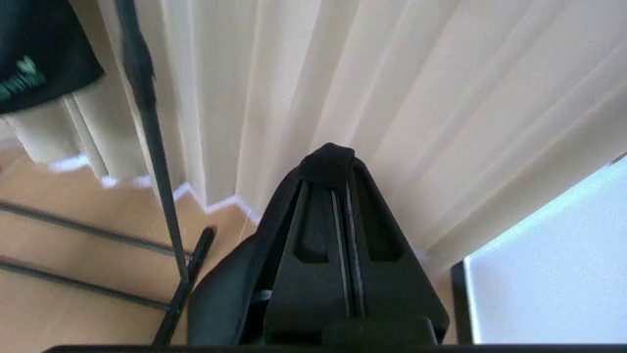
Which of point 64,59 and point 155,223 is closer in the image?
point 64,59

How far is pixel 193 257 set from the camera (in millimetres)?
1038

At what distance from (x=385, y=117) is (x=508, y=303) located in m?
0.693

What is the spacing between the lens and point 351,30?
0.595 m

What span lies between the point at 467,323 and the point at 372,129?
0.784 meters

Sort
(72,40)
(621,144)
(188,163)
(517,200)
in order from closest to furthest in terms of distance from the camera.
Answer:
(72,40)
(621,144)
(517,200)
(188,163)

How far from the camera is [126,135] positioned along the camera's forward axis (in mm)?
985

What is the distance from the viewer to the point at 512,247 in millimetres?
998

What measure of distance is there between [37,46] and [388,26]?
1.906ft

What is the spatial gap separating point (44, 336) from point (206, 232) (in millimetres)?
497

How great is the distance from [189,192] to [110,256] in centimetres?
33.0

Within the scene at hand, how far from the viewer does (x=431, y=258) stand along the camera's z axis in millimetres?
1257

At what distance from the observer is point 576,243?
0.799 m

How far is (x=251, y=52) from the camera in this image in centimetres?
69.2

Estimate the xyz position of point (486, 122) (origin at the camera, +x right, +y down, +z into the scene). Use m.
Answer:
(0.388, -0.126, 0.699)

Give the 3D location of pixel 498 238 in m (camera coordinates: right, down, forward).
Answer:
(0.619, 0.199, 1.046)

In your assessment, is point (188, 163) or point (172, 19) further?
point (188, 163)

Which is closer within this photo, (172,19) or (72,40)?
(72,40)

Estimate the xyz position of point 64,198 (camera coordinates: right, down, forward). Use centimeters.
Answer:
(-83.6, 6.6, 105.1)

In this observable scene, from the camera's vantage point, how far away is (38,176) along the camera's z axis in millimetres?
1069

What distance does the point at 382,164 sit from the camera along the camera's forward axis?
87.8 cm

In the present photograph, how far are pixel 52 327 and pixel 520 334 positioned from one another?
4.222ft

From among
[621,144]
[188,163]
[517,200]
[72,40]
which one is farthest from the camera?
[188,163]
